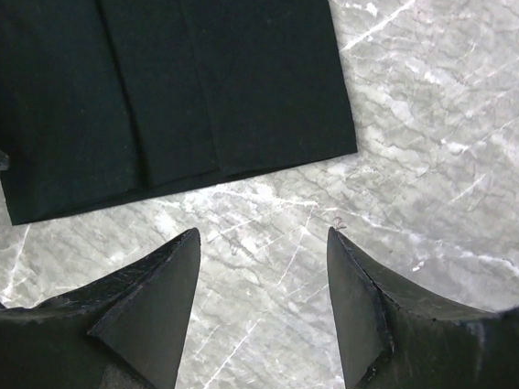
The dark cloth at pixel column 125, row 88: how far in front of the fingers, along the direction the hand points?
Close to 155 mm.
To center the gripper on the dark cloth at pixel column 125, row 88, go left or right?
The dark cloth at pixel column 125, row 88? left.
